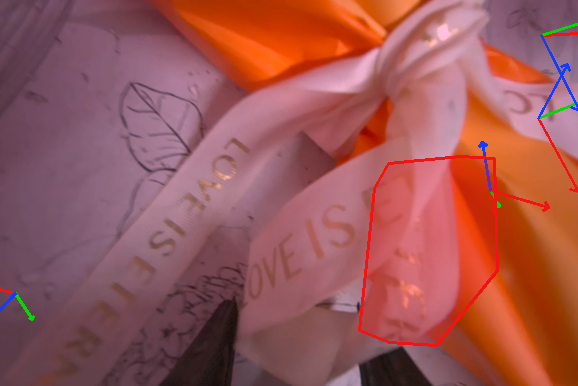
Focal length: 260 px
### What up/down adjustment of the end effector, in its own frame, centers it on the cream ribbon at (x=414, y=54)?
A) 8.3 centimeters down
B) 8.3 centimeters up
B)

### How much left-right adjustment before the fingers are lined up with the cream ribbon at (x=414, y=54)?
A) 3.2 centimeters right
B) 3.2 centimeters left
A)

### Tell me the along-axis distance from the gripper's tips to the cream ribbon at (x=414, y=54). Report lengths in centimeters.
0.9 centimeters

